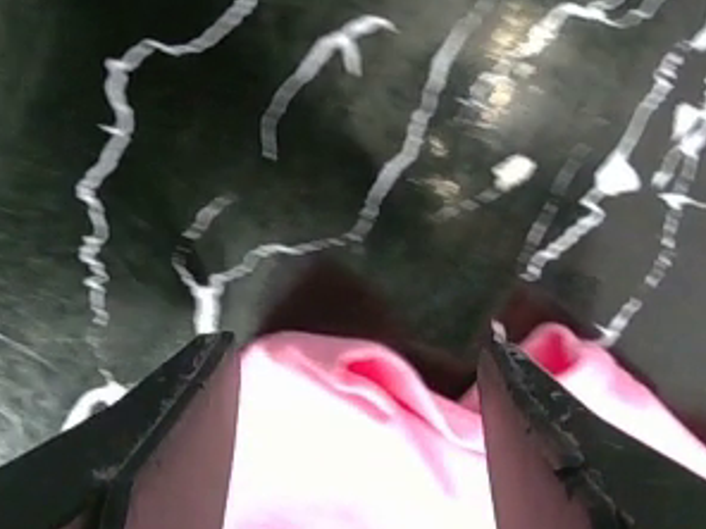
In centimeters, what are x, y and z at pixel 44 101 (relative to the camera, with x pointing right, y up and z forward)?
(-4.3, 2.3, 13.1)

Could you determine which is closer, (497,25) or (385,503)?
(497,25)

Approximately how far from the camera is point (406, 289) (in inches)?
6.55

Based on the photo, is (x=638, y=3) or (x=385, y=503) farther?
(x=385, y=503)

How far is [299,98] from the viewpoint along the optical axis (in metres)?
0.141

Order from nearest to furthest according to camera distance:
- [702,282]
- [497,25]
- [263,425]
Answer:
[497,25], [263,425], [702,282]

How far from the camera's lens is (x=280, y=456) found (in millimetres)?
166

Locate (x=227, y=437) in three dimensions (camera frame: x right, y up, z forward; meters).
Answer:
(-0.019, -0.026, 0.142)

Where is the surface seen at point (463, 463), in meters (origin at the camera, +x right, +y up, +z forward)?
(0.021, -0.037, 0.174)

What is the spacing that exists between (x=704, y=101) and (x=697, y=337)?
5.6cm

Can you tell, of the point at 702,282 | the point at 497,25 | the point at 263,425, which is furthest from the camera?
the point at 702,282

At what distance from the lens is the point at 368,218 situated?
0.512ft

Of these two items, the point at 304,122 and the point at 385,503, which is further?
the point at 385,503

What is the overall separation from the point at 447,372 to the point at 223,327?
0.046 m

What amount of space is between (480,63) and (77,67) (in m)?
0.061

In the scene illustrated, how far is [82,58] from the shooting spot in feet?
0.424

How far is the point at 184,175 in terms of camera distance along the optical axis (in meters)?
0.143

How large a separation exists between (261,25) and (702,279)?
0.345ft

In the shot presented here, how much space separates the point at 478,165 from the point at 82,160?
0.064 m

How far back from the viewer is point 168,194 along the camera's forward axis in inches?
5.66

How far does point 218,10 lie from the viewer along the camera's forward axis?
0.131 meters

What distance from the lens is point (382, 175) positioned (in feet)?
0.499

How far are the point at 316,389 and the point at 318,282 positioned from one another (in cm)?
1.8
